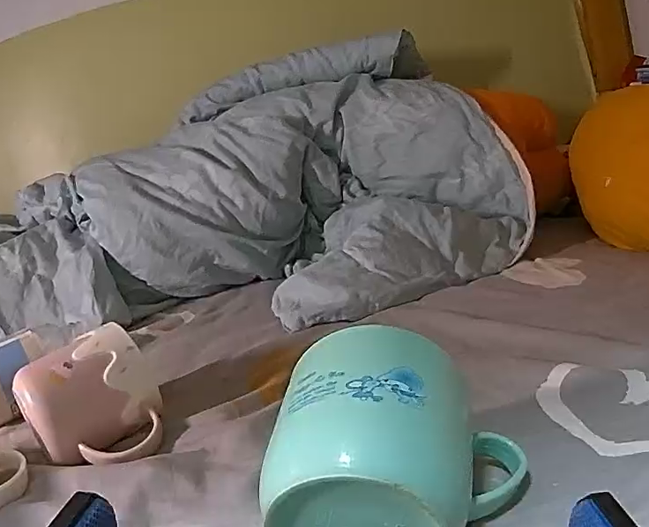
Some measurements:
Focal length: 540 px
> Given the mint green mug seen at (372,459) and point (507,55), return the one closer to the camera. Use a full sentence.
Between the mint green mug seen at (372,459) and point (507,55), the one closer to the camera is the mint green mug seen at (372,459).
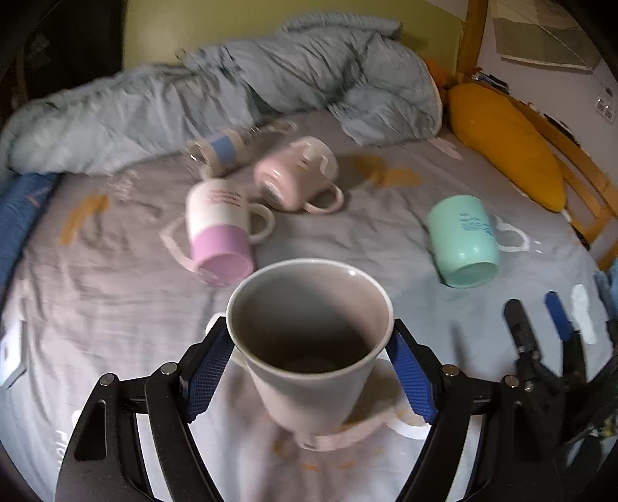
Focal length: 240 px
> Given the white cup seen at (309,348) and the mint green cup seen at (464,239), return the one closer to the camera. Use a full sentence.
Between the white cup seen at (309,348) and the mint green cup seen at (464,239), the one closer to the camera is the white cup.
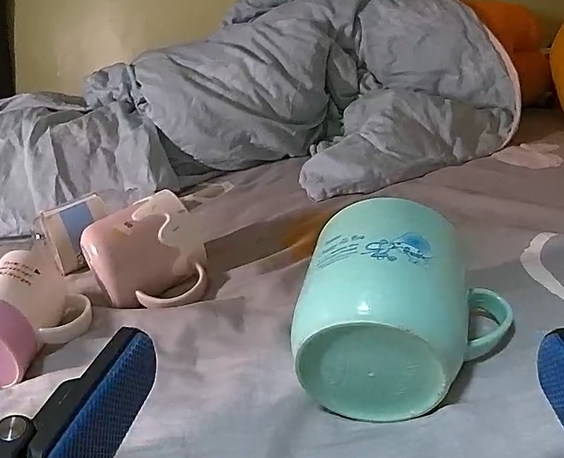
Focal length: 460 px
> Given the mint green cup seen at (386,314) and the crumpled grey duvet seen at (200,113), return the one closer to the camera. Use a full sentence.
Between the mint green cup seen at (386,314) and the crumpled grey duvet seen at (200,113), the one closer to the camera is the mint green cup.
